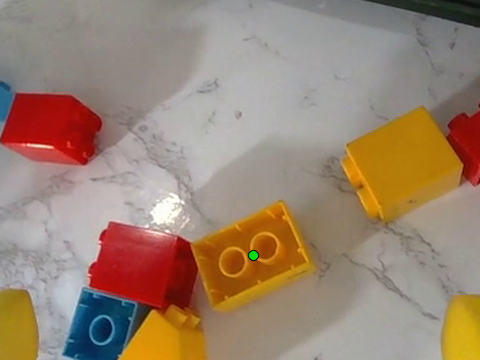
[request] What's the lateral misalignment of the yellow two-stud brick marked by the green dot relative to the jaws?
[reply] 0.6 cm to the right.
